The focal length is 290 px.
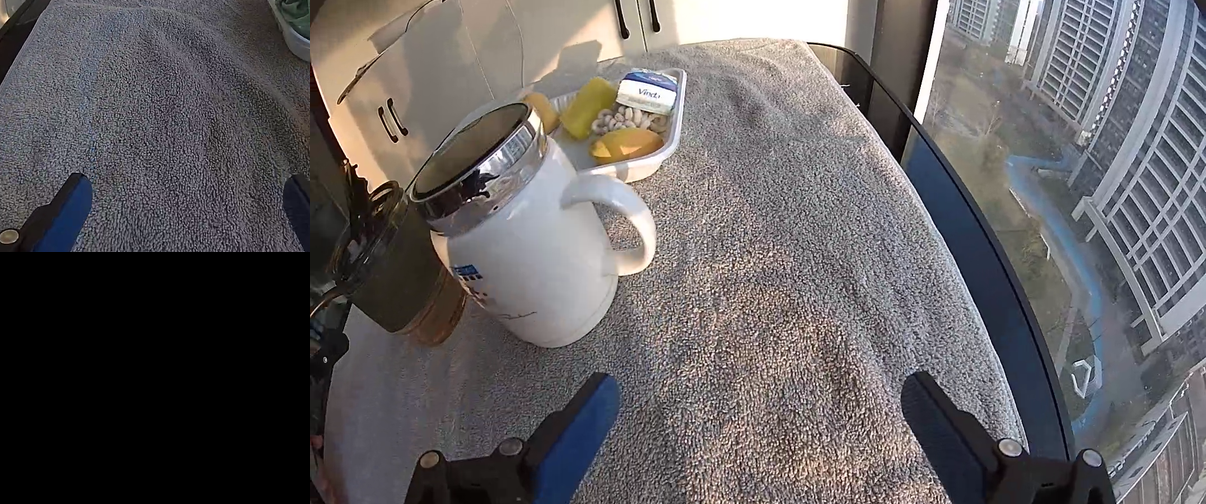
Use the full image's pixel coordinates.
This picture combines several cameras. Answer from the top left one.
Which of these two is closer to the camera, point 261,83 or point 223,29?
point 261,83

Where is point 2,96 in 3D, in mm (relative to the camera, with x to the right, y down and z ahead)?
(-112, -19, 189)

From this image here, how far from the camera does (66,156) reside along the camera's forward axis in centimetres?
16.5

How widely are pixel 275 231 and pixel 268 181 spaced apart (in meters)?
0.033

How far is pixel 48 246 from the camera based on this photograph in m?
0.078

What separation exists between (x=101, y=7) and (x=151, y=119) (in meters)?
0.139

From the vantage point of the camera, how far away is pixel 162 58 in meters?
0.220

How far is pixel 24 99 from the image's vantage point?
188 millimetres

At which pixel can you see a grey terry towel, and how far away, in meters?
[169, 101], 0.197 meters

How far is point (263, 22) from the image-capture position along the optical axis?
28.4cm

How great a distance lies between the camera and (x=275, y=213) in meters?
0.151

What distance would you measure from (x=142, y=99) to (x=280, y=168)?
4.06 inches

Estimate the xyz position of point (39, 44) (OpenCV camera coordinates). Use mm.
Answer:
(-100, -67, 224)

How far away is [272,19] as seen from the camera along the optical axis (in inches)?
11.55

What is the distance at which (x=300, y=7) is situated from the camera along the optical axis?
0.714ft

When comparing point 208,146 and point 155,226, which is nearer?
point 155,226

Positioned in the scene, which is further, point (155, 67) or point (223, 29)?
point (223, 29)

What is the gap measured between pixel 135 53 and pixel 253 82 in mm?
97
